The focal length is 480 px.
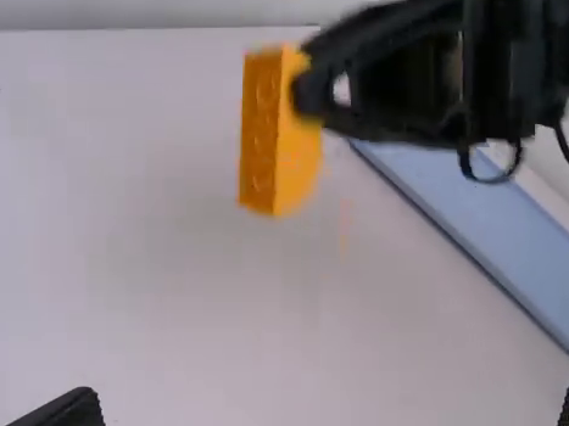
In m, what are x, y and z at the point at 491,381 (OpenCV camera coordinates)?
(0.172, 0.140, 0.373)

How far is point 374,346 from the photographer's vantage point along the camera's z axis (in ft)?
1.100

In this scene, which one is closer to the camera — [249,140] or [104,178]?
[249,140]

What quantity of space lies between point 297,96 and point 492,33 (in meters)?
0.091

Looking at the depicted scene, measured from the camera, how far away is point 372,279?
386mm

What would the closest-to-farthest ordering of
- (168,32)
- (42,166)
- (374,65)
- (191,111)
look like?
(374,65), (42,166), (191,111), (168,32)

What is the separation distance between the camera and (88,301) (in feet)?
0.835

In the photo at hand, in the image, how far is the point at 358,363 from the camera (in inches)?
12.47

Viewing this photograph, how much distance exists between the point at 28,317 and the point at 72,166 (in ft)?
0.364

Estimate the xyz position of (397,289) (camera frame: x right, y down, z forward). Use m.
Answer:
(0.096, 0.065, 0.394)

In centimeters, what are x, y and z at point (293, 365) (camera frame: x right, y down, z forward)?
(0.5, 9.4, 28.9)

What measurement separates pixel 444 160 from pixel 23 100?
468mm

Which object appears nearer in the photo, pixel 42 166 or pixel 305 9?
pixel 42 166

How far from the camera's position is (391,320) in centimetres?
36.2

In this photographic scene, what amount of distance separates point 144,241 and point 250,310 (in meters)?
0.078

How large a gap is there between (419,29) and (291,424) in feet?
0.691

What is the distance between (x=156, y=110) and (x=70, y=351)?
219 millimetres

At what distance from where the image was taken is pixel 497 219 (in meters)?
0.570

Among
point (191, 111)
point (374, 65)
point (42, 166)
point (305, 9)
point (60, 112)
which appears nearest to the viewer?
point (374, 65)

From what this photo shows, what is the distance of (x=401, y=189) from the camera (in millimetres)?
512

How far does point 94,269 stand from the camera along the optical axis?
0.885 ft

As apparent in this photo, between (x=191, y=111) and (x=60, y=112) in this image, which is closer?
(x=60, y=112)

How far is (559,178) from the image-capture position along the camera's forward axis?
31.36 inches
